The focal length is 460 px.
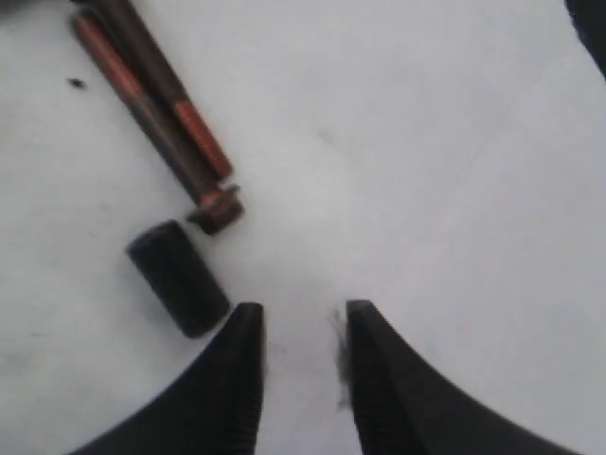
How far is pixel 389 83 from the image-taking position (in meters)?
0.197

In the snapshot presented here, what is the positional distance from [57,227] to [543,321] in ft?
0.728

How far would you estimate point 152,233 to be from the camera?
0.472ft

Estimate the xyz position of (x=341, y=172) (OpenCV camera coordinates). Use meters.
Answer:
(0.015, -0.013, 0.186)

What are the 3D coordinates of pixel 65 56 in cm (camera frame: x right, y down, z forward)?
(-7.3, -4.6, 14.3)

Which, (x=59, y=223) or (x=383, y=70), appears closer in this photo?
(x=59, y=223)

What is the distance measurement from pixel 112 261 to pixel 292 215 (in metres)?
0.064

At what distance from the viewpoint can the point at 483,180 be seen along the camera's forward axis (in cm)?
22.0

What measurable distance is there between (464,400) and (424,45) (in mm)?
169

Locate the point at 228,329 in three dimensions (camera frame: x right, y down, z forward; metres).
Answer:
(-0.016, 0.026, 0.099)

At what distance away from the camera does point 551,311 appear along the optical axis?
0.238m

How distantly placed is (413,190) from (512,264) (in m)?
0.069

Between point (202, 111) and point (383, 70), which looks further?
point (383, 70)

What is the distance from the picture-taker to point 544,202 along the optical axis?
238 millimetres

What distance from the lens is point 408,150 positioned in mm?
201

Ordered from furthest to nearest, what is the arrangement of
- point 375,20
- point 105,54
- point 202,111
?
point 375,20
point 202,111
point 105,54

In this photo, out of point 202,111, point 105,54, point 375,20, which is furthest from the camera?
point 375,20

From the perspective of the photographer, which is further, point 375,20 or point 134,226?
point 375,20

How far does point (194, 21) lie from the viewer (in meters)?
0.160

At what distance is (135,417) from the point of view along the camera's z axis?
0.229 ft

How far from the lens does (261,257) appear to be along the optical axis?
0.557 feet

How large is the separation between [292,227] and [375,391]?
0.094 m

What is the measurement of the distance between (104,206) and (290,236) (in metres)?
0.065
